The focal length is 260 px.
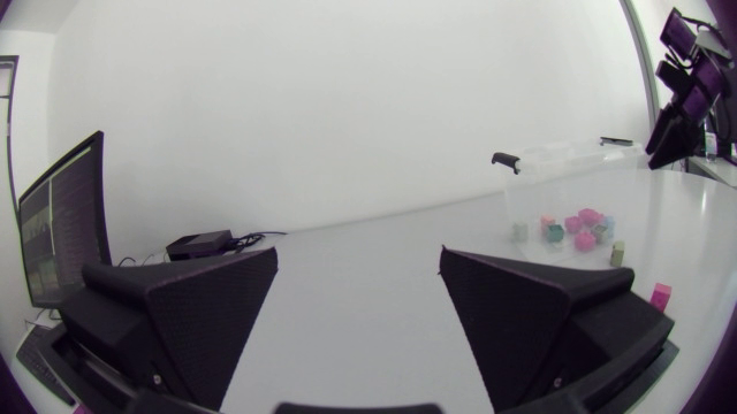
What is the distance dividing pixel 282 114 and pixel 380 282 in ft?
1.874

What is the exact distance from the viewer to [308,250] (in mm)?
655

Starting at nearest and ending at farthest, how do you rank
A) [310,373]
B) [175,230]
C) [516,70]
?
1. [310,373]
2. [516,70]
3. [175,230]

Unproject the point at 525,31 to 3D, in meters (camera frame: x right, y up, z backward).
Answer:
(0.586, 0.545, -0.650)

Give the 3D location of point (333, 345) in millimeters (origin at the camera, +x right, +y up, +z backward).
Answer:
(-32, -210, -300)

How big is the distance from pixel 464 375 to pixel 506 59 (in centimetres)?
86.4

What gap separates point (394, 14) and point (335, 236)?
0.697 m

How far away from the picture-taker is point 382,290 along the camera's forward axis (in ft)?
1.350

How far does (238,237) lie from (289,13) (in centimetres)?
78.3

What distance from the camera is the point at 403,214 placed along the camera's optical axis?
0.784 metres

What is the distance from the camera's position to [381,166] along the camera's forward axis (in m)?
0.772

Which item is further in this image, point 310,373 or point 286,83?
point 286,83

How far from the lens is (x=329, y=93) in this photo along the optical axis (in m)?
0.737

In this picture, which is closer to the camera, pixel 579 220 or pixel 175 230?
pixel 579 220

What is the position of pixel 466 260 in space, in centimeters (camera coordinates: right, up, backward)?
(3.8, -2.6, -8.4)

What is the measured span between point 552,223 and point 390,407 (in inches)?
13.32

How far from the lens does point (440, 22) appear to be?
0.671m

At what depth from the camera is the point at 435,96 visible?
722mm

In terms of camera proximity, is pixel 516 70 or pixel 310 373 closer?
pixel 310 373

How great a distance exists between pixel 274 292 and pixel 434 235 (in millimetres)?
375

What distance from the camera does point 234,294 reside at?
7.0 centimetres

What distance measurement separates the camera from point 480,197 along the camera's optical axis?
2.519 ft

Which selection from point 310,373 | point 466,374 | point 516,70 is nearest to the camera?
point 466,374
